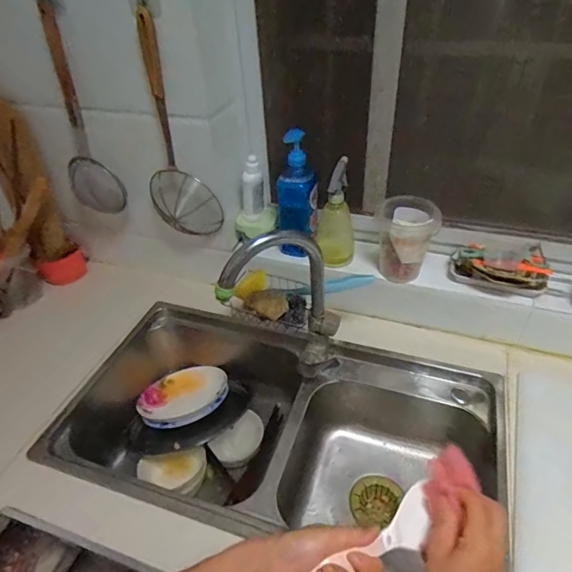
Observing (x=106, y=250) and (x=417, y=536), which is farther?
(x=106, y=250)

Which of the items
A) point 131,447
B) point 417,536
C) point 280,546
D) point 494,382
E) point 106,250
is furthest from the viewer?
point 106,250

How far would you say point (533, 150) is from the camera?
992 millimetres

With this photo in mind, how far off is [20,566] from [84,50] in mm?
1028

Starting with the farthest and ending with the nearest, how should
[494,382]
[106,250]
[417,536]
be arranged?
[106,250] → [494,382] → [417,536]

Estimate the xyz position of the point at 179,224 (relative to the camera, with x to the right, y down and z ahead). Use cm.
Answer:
(-22.9, -13.1, 92.0)

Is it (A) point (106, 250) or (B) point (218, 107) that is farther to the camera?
(A) point (106, 250)

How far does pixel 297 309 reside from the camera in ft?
2.715

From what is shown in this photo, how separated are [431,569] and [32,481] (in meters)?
0.708

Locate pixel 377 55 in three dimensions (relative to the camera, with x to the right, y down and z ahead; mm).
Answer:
(162, -406, 752)

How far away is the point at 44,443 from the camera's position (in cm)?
75.3

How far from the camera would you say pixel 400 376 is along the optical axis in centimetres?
84.6

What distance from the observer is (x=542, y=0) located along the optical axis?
32.30 inches

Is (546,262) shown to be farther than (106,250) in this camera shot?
No

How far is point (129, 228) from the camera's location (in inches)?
45.20

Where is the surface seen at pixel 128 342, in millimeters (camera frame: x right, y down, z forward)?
(-351, 126, 953)

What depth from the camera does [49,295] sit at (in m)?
1.066

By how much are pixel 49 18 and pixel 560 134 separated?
1.073 metres

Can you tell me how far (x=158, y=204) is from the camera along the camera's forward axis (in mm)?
898

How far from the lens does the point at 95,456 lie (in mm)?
892

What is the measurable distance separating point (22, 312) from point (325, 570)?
0.967 m

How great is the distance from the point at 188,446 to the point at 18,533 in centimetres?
37.0

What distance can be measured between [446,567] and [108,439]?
0.746 m
